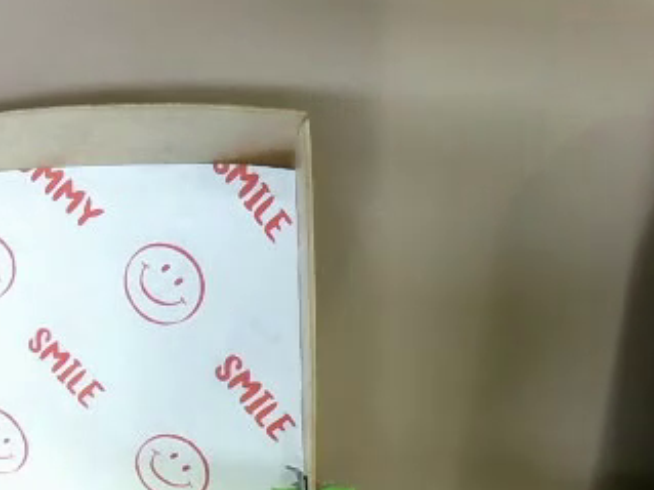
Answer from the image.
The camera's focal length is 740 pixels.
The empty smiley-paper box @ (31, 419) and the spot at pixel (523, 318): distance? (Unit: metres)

0.112

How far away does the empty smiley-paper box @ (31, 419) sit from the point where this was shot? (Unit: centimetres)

15.8

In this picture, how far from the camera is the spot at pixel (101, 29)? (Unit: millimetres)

149

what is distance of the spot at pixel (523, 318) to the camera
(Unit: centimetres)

15.1

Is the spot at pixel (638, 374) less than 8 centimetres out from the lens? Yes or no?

No.

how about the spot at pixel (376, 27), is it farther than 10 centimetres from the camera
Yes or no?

Yes.

